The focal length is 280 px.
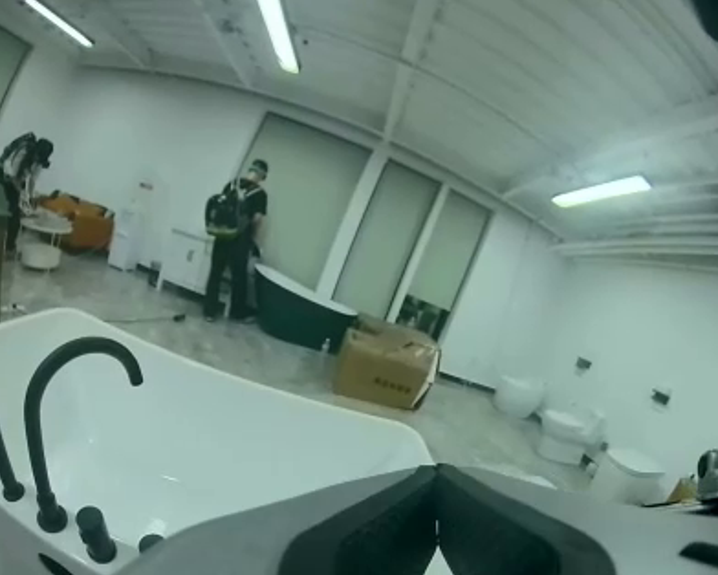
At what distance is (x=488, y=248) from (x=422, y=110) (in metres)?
2.005

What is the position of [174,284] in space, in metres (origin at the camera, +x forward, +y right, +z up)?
(3.358, -2.316, 0.089)

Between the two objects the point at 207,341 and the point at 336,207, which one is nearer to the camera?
the point at 207,341

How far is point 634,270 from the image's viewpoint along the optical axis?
2315 millimetres

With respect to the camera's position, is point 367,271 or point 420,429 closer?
point 420,429

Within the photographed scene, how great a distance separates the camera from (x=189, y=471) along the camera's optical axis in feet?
2.727

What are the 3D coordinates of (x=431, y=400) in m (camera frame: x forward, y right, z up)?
(2.709, 0.744, -1.203)

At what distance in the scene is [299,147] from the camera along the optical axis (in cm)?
366.9

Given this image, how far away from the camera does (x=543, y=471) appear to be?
5.572ft

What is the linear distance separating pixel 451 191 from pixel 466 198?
236 mm

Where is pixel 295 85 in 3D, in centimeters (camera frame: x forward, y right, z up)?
(328.9, -89.5, 257.0)

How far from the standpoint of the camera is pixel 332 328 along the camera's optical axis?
3.030 meters

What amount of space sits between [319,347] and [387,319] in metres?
1.111

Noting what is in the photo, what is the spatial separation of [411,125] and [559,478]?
13.481ft

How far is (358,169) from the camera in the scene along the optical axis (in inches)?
145.38

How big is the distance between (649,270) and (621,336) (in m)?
0.870

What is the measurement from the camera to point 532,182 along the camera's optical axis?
267.8cm

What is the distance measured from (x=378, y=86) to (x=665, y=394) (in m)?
4.321

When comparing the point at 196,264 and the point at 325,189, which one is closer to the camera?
the point at 196,264

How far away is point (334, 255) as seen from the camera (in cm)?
369.8

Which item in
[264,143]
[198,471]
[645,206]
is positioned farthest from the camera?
[264,143]

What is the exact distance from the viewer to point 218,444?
2.818 ft

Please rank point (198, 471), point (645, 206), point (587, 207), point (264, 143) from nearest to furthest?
point (198, 471) → point (645, 206) → point (587, 207) → point (264, 143)
